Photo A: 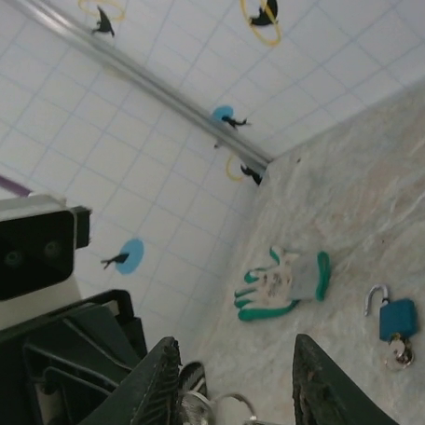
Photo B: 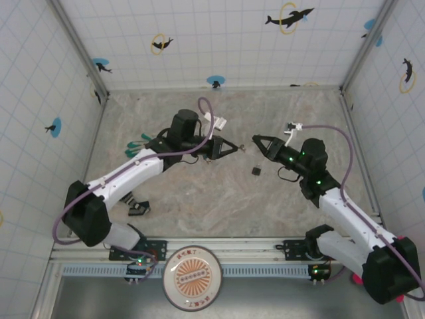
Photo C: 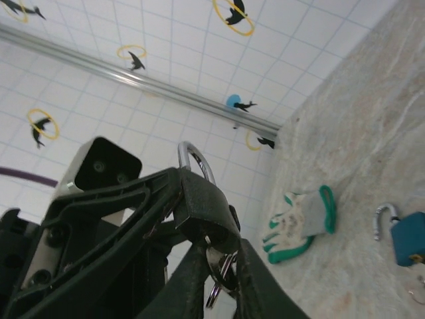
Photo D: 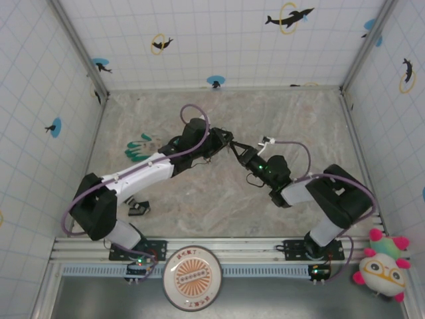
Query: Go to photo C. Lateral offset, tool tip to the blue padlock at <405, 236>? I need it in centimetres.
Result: 16.0cm to the right.
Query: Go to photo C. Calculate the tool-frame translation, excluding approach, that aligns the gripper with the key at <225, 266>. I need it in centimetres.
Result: 0.2cm to the right, then 0.7cm down.
